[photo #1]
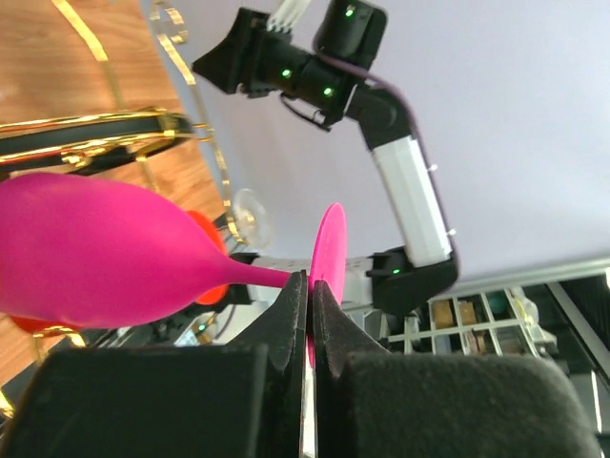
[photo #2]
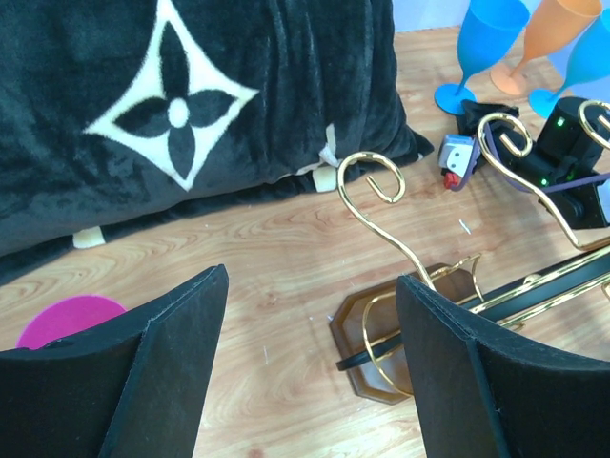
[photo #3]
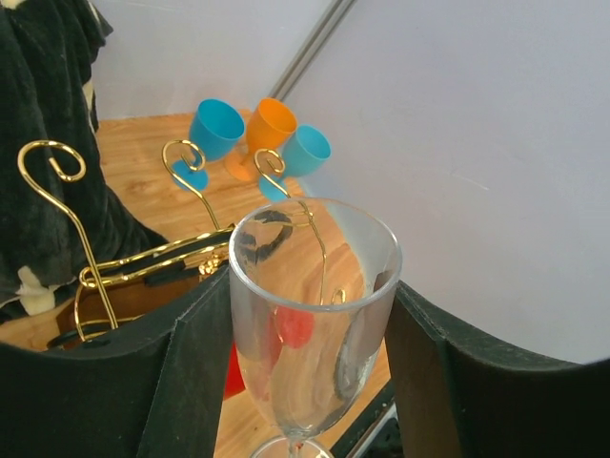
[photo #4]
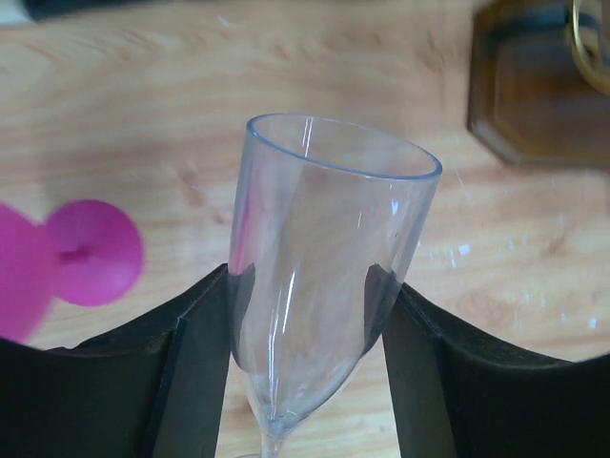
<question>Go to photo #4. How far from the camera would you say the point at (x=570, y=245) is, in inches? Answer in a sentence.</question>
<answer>The point at (x=570, y=245) has a depth from the camera of 11.4 in.</answer>
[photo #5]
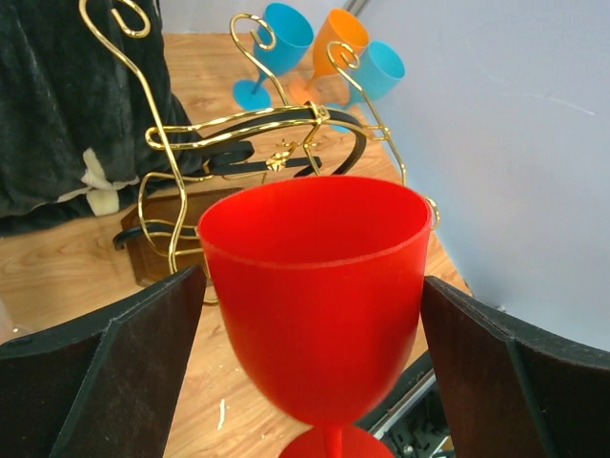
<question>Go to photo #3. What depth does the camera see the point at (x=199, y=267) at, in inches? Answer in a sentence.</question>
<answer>The point at (x=199, y=267) has a depth from the camera of 16.1 in.</answer>
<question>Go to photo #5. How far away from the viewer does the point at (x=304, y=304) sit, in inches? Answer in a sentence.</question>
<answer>The camera's distance to the point at (x=304, y=304) comes out to 4.0 in.</answer>
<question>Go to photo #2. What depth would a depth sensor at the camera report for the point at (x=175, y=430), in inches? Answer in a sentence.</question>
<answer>The distance from the camera to the point at (x=175, y=430) is 3.9 in.</answer>
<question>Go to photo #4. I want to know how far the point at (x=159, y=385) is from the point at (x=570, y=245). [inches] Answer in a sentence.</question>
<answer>distance from the point at (x=159, y=385) to the point at (x=570, y=245) is roughly 12.7 in</answer>
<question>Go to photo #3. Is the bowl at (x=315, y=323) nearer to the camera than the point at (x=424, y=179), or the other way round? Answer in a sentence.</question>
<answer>Comparing the point at (x=424, y=179) and the bowl at (x=315, y=323), the smaller distance from the camera belongs to the bowl at (x=315, y=323).</answer>
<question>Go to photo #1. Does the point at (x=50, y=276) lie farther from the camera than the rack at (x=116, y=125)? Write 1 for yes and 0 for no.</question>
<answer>0</answer>
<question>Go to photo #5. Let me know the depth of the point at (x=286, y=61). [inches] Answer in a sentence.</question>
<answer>The point at (x=286, y=61) is at a depth of 22.5 in.</answer>
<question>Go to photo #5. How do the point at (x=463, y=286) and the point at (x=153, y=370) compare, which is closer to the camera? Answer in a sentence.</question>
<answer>Of the point at (x=153, y=370) and the point at (x=463, y=286), the one nearer the lens is the point at (x=153, y=370).</answer>
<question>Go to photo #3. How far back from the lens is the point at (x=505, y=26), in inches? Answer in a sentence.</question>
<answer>The distance from the camera to the point at (x=505, y=26) is 23.5 in.</answer>
